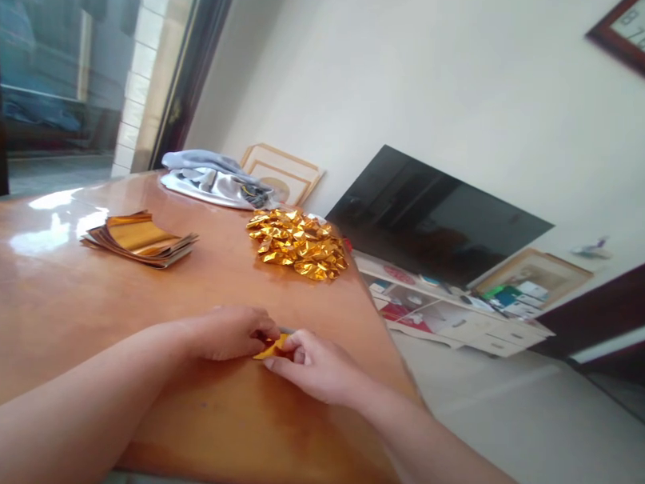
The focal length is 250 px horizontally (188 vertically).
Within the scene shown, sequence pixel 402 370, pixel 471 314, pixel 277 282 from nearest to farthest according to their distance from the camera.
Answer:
1. pixel 402 370
2. pixel 277 282
3. pixel 471 314

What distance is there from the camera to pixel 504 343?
2293mm

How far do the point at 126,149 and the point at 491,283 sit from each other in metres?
2.754

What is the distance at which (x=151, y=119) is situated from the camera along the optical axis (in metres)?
1.130

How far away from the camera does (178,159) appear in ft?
2.880

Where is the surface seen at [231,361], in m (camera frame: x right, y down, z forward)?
(-0.118, 0.206, 0.298)

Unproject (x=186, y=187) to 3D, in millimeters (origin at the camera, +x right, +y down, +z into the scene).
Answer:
(-463, -241, 817)

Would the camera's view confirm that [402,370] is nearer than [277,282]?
Yes

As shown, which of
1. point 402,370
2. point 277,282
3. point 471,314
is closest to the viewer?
point 402,370

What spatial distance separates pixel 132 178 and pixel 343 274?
137.8 cm

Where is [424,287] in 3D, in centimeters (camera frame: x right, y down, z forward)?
(64.3, 40.4, 178.7)

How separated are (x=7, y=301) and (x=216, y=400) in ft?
0.911

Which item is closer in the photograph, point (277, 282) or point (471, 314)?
point (277, 282)

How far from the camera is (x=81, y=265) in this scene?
1.050 ft

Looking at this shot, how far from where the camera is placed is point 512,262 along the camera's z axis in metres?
2.233

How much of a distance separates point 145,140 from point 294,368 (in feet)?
4.916

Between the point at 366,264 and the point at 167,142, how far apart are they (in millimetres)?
1487

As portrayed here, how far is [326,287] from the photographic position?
0.616m

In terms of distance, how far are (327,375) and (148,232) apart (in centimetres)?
41.3

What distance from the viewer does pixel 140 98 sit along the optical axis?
1.099 metres

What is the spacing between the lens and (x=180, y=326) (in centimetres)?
22.6

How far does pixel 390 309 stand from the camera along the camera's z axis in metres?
2.170
